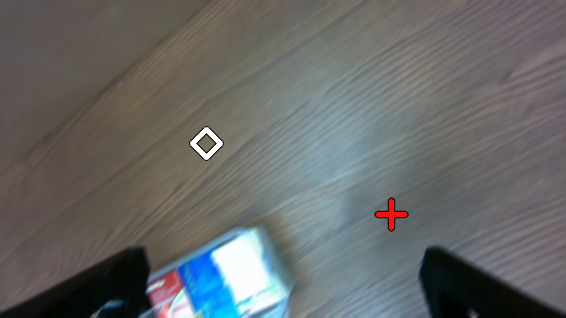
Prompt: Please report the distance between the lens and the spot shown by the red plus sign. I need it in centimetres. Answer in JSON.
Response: {"result_cm": 41.6}

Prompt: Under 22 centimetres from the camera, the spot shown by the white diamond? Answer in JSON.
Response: {"result": false}

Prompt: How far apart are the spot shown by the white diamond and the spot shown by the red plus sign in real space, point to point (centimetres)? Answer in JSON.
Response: {"result_cm": 32.3}

